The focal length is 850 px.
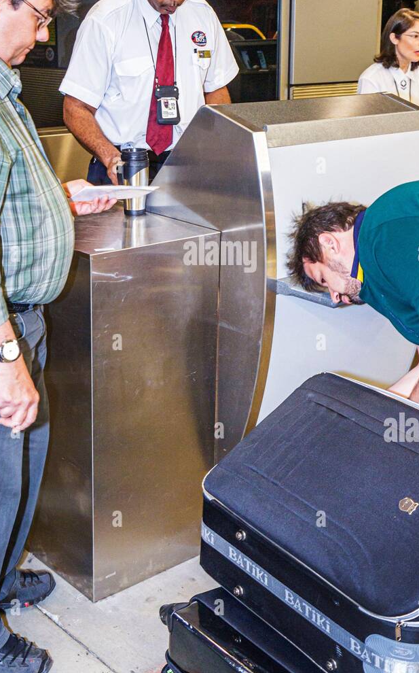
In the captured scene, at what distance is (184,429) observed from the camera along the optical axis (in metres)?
2.30

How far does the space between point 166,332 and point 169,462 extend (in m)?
0.37

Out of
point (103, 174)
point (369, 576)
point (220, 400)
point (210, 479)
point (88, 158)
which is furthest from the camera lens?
point (88, 158)

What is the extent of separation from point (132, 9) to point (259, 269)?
45.3 inches

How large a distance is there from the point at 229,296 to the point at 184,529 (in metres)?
0.67

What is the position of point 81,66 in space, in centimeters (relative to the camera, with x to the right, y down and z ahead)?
(-41, -86, 268)

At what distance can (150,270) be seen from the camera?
2.09 m

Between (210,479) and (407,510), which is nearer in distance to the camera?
(407,510)

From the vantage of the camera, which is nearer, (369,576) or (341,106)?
(369,576)

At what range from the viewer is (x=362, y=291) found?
6.00 feet

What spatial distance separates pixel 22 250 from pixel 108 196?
0.60m

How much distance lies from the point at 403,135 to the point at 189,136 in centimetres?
60

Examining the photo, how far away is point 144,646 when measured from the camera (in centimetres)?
207

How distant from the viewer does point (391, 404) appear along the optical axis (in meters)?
1.47

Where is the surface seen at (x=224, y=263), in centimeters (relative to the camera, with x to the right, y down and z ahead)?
(4, -19, 221)

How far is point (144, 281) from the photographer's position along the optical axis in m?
2.09

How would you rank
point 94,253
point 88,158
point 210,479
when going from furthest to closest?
point 88,158
point 94,253
point 210,479

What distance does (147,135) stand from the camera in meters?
2.74

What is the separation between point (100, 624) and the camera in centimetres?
216

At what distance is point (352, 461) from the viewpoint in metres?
1.39

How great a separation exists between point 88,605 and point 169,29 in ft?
5.84

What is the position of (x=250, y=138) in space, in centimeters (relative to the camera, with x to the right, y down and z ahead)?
(10, -47, 198)

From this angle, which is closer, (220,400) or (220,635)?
(220,635)
